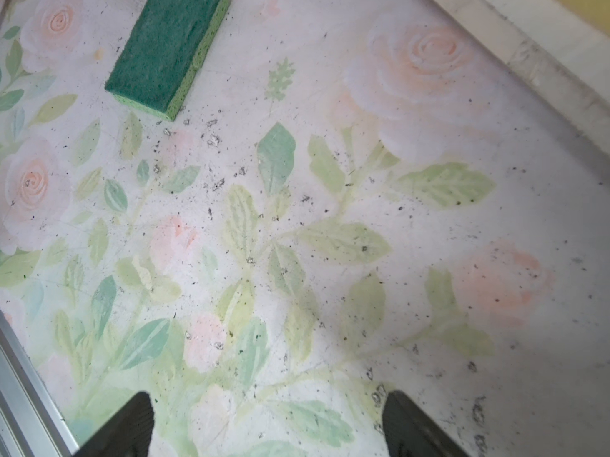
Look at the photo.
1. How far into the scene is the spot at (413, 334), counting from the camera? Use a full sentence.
The range from the camera to the spot at (413, 334) is 17.7 centimeters.
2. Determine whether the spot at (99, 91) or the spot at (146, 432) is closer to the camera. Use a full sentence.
Comparing the spot at (99, 91) with the spot at (146, 432), the nearer to the camera is the spot at (146, 432).
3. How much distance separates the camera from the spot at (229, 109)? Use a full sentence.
From the viewpoint of this photo, the spot at (229, 109) is 23.2 centimeters away.
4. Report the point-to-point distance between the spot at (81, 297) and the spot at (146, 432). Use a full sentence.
distance from the spot at (81, 297) to the spot at (146, 432) is roughly 19.8 centimeters
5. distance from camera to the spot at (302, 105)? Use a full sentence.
The range from the camera to the spot at (302, 105) is 22.3 centimeters.
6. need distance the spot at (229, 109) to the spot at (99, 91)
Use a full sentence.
In the real scene, the spot at (229, 109) and the spot at (99, 91) are separated by 14.7 centimeters, point to point.
